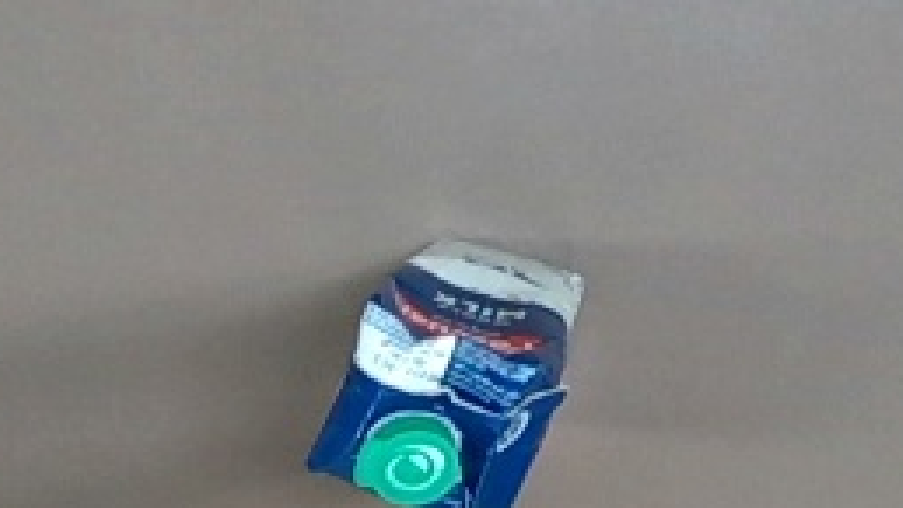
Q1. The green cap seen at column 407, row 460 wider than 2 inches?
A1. No

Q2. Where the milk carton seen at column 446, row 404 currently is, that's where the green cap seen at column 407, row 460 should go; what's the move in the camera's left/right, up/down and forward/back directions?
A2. Right: 0.5 inches, up: 0.7 inches and forward: 0.0 inches

